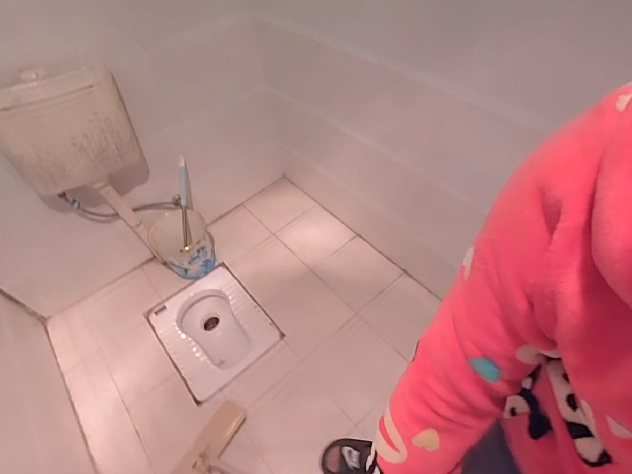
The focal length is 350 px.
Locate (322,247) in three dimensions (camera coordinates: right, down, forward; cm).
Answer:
(3.8, 5.7, 188.8)

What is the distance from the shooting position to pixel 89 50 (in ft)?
3.912

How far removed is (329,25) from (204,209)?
126.5cm

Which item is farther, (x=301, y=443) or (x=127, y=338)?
(x=127, y=338)

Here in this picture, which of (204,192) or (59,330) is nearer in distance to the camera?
(59,330)

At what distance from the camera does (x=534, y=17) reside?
79.1cm

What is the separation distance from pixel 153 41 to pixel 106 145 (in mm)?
410

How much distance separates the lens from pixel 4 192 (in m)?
1.258

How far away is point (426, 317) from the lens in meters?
1.525

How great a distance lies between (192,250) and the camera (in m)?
1.590

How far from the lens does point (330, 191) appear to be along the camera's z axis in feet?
6.353

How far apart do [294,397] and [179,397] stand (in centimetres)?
47.8

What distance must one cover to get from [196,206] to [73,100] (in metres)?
0.984

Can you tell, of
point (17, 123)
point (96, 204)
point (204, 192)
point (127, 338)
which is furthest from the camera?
point (204, 192)

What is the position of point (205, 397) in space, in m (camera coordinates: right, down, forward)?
(-0.451, 0.656, 1.415)

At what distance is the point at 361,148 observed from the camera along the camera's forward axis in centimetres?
143.6

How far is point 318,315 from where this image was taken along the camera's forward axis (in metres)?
1.602

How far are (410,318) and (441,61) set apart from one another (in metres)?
1.042

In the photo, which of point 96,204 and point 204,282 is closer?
point 96,204

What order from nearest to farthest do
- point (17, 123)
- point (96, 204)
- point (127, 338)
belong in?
point (17, 123) → point (96, 204) → point (127, 338)

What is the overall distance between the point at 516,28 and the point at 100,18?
4.040 ft

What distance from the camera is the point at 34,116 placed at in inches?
41.55

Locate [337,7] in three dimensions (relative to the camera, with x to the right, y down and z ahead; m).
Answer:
(0.068, -0.708, 1.064)
